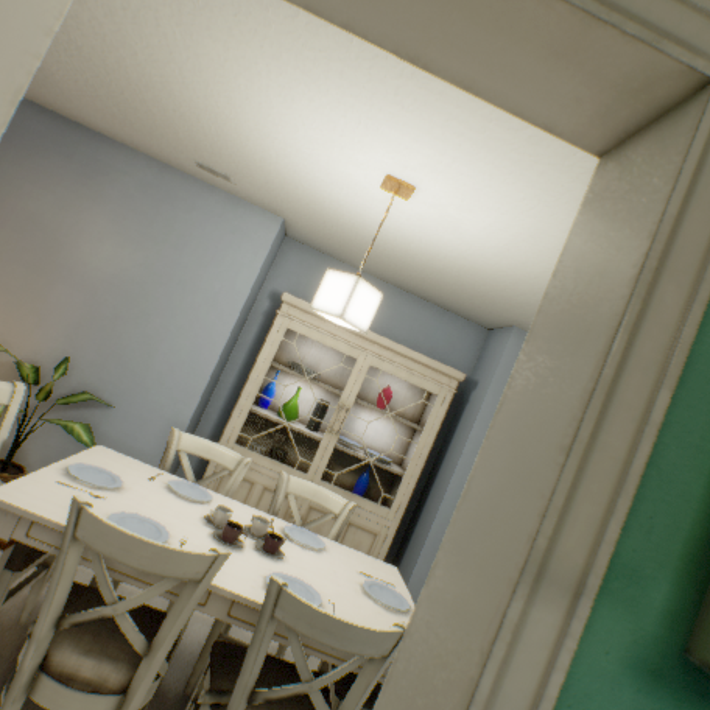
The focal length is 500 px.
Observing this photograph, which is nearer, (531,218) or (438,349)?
(531,218)

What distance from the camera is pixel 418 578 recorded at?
12.3 feet

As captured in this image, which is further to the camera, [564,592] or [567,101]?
[567,101]

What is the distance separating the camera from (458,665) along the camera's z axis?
609mm

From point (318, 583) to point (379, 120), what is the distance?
1.84 m

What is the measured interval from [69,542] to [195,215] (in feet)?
8.81

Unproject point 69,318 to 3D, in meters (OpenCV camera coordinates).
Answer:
(-2.02, -0.26, 3.50)

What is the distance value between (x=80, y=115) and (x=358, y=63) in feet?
8.90

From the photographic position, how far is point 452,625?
662 mm

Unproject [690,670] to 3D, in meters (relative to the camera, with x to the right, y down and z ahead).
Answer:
(0.40, 0.37, 0.61)

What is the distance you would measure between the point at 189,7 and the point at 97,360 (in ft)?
8.48

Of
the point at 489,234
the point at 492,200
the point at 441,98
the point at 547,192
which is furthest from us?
the point at 489,234

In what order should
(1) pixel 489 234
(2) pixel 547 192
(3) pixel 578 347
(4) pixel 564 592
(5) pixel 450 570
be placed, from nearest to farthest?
(4) pixel 564 592, (3) pixel 578 347, (5) pixel 450 570, (2) pixel 547 192, (1) pixel 489 234

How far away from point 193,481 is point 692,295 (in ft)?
8.69

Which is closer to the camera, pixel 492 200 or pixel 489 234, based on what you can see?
pixel 492 200

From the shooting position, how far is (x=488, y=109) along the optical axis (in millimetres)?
1480

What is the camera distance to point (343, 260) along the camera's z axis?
4.18 m

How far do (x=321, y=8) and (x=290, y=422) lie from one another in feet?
10.3

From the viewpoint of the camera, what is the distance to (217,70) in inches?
76.4

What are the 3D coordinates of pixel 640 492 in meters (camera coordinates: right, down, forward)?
(0.34, 0.16, 0.60)

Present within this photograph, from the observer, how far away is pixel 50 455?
348cm

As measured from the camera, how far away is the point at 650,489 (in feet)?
1.98

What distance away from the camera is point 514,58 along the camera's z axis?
70cm
